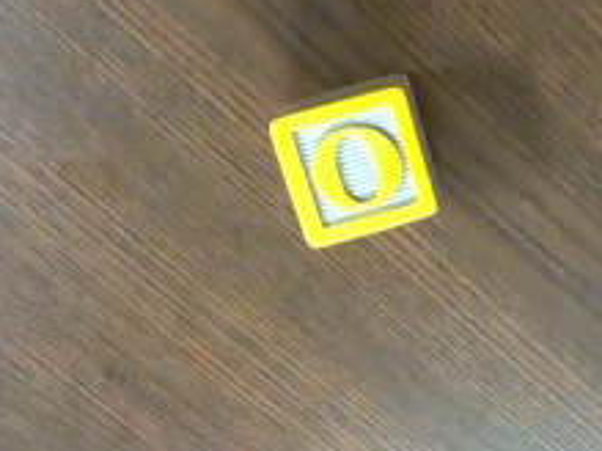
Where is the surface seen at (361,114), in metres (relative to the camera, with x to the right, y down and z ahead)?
(0.014, -0.024, 0.198)

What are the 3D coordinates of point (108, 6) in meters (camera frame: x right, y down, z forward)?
(-0.044, -0.053, 0.232)

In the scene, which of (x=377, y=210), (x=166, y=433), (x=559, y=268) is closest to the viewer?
(x=377, y=210)

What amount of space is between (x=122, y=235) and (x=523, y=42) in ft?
0.373

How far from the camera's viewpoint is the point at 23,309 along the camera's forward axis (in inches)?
10.04

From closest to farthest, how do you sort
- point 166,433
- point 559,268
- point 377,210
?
1. point 377,210
2. point 559,268
3. point 166,433

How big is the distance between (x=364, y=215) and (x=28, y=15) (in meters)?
0.097

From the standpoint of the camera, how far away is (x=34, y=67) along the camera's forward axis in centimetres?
23.8

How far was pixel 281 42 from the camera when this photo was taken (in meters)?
0.227

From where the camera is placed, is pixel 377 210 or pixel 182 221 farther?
pixel 182 221

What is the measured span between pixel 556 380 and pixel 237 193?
99 millimetres

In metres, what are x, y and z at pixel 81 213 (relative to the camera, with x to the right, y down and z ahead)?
(-0.053, -0.003, 0.246)

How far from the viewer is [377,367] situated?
245 mm

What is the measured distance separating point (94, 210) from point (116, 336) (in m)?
0.034

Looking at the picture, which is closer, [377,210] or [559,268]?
[377,210]

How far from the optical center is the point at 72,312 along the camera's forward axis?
0.831 ft

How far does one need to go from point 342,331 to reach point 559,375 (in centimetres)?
6.1

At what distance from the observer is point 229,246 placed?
0.795 feet

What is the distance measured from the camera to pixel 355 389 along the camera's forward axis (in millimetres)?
248

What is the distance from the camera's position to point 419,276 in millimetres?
237

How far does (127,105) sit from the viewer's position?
0.778 feet

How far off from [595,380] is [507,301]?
0.034 meters
